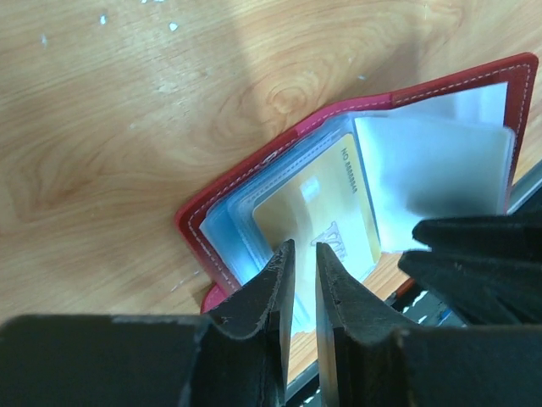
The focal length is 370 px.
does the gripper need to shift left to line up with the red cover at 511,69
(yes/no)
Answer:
no
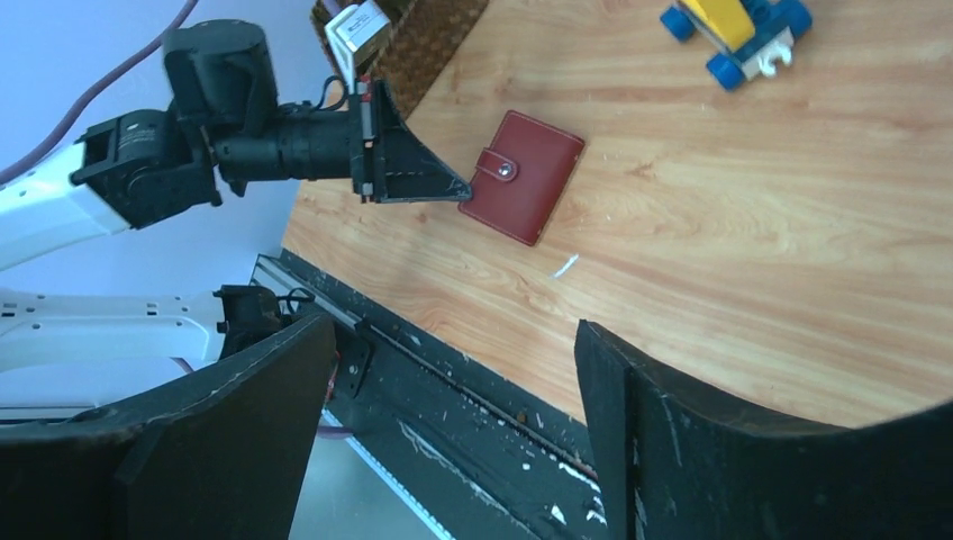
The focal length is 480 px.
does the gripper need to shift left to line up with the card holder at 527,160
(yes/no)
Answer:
no
